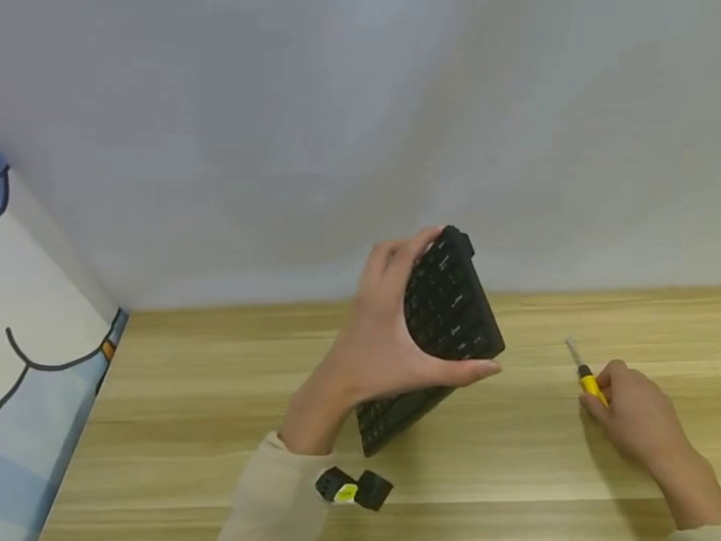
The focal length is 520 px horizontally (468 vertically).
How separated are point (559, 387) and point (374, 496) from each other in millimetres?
342

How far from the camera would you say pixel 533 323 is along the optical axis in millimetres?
658

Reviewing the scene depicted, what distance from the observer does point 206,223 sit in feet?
2.088

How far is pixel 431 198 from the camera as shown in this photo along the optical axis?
0.592 meters

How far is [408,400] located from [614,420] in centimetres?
22.2

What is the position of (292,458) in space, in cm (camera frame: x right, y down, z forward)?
(-4.8, 15.0, 37.2)

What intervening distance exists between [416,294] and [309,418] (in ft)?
0.469

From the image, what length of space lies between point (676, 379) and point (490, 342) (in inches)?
14.36

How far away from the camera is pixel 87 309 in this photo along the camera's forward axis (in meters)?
0.697

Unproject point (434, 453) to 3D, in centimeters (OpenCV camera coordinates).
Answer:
(8.9, 24.4, 61.2)

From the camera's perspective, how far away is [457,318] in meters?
0.377

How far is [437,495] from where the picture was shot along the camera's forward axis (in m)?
0.573

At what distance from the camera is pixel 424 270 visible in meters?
0.433

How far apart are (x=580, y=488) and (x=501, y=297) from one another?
0.870 ft

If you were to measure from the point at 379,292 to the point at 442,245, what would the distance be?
69 mm

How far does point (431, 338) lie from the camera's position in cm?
41.2

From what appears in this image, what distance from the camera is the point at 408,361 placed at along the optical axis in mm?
365

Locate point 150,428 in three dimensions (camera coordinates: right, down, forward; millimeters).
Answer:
(-253, 213, 643)
